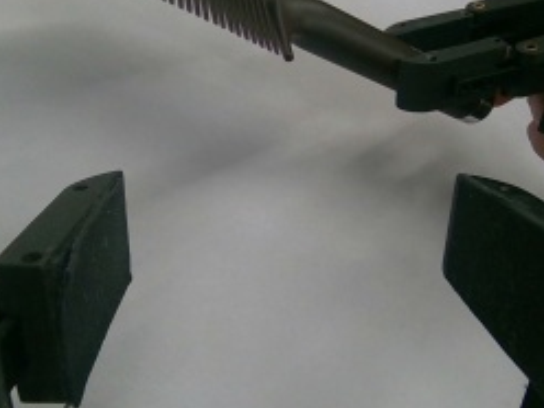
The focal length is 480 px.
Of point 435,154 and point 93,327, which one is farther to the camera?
point 435,154

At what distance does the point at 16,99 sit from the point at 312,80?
0.16 m

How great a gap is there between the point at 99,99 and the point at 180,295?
0.08 metres

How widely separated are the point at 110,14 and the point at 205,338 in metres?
0.15

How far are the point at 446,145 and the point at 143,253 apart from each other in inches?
8.98

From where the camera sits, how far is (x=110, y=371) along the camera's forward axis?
14.1 cm

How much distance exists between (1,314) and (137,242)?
10.0cm

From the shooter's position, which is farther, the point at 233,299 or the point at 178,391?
the point at 233,299

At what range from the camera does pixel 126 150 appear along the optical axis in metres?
0.18

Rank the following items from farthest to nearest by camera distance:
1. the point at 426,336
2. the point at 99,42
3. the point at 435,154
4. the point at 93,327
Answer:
the point at 435,154 → the point at 426,336 → the point at 99,42 → the point at 93,327

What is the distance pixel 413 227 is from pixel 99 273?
0.673ft

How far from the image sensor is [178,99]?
0.21m

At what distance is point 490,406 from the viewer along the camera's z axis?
8.86 inches

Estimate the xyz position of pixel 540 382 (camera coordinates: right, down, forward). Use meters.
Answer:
(0.044, 0.029, 0.080)

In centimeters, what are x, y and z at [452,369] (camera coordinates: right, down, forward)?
(8.2, 7.5, 22.3)

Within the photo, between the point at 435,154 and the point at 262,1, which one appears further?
the point at 435,154

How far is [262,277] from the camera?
0.19 metres

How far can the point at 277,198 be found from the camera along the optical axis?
8.36 inches

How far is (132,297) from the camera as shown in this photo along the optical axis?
0.510ft

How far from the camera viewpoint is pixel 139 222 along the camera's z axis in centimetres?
16.9

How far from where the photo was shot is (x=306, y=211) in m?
0.22

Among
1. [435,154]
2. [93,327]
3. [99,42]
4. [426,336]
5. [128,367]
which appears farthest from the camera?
[435,154]

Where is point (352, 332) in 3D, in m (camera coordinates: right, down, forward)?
(0.033, 0.053, 0.201)
